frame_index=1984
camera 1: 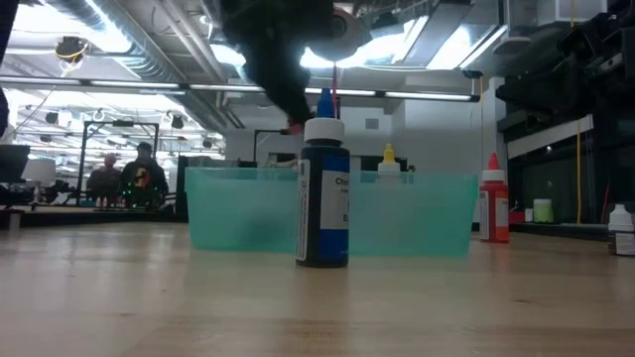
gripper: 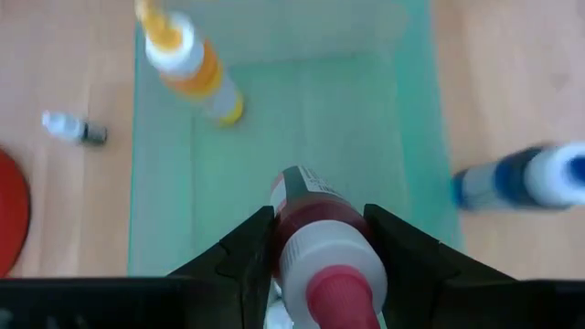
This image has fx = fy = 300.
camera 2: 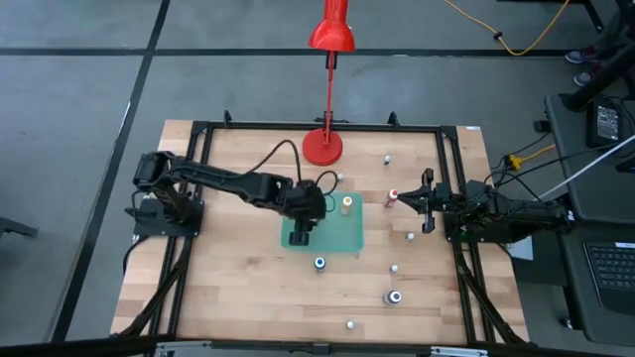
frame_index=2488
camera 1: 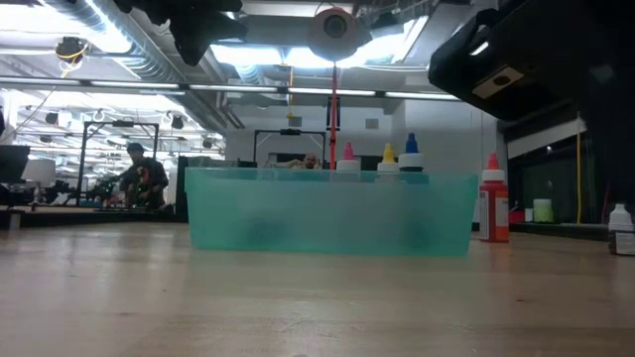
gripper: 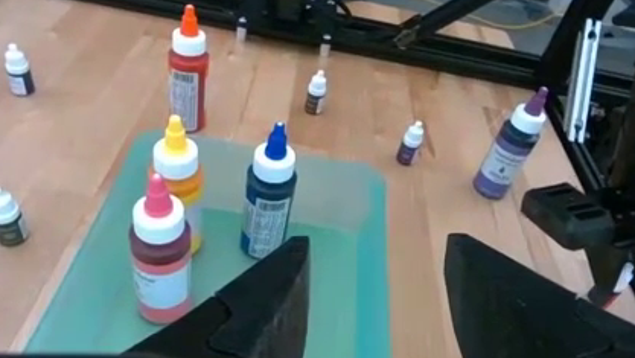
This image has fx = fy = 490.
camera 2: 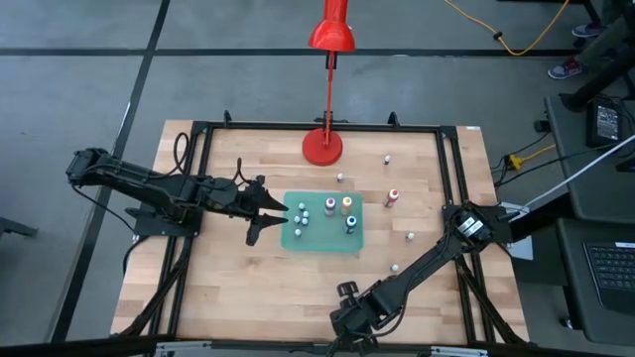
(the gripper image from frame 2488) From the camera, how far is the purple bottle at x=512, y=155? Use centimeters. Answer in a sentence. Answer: The depth is 44.9 centimeters.
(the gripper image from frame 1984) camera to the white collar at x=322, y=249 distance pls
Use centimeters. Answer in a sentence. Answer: The depth is 7.2 centimeters.
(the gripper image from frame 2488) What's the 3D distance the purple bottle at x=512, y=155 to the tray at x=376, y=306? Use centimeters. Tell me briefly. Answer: Roughly 19.7 centimeters.
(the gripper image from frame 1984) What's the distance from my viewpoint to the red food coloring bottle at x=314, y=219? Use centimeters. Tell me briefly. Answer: Depth: 8.6 centimeters.
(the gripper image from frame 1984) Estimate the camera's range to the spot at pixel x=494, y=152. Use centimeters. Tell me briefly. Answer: 22.6 centimeters or so.
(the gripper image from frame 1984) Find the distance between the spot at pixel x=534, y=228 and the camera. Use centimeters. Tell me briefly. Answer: About 21.5 centimeters from the camera.
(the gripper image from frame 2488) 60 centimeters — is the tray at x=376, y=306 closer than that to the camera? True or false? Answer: true
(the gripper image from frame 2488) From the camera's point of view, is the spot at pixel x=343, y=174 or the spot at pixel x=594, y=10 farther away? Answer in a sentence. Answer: The farther one is the spot at pixel x=594, y=10.
